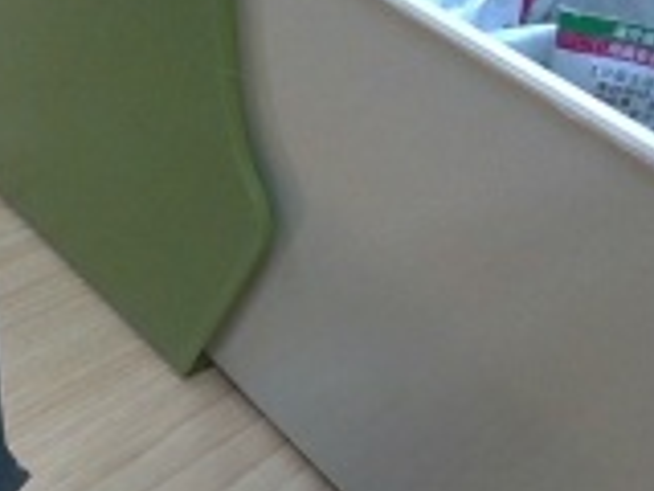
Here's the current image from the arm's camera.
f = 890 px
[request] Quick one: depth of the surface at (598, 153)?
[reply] 8.3 cm
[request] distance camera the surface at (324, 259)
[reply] 13.9 cm
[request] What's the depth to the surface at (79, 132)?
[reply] 18.3 cm
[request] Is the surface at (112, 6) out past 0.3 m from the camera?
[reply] no
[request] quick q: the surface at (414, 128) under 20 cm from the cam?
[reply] yes
